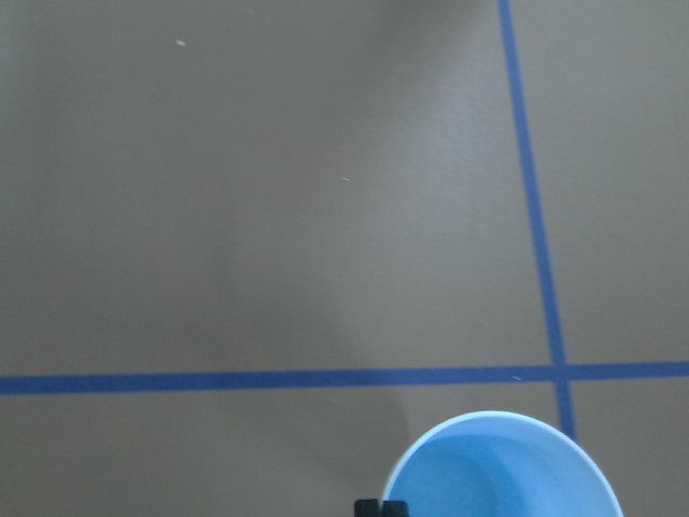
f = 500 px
> What's the depth of the surface at column 129, row 478 in this frame? No need to be exact. Tell me briefly.
Around 26 cm.
> Tell which is farther away: the surface at column 286, row 161 or the surface at column 93, row 483. Tell me briefly.
It would be the surface at column 286, row 161.
> Please report the distance between the lens and the surface at column 542, row 376. No need to be exact. Tell me briefly.
Approximately 31 cm.
